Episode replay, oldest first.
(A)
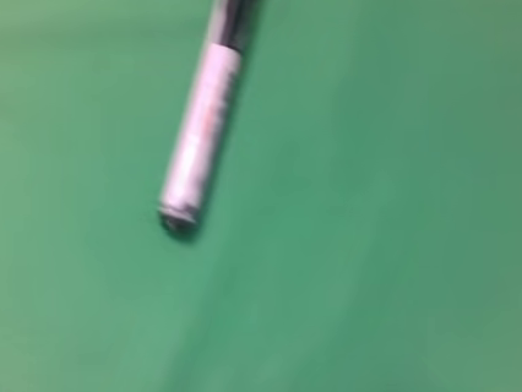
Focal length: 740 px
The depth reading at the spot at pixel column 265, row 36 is 13 inches.
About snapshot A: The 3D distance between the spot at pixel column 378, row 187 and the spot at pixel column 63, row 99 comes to 6 inches.
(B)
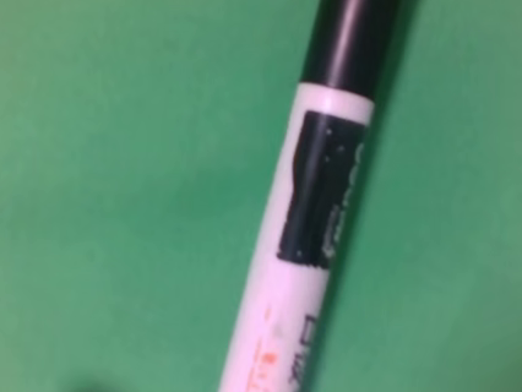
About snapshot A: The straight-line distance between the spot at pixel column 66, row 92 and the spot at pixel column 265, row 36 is 4 inches.
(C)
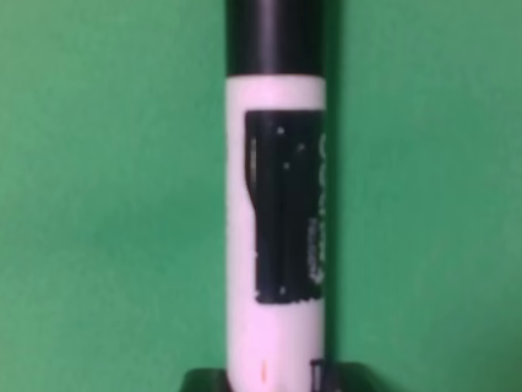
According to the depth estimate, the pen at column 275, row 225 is 4 inches from the camera.
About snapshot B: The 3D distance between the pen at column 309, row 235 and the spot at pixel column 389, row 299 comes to 1 inch.
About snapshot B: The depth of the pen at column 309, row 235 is 5 inches.
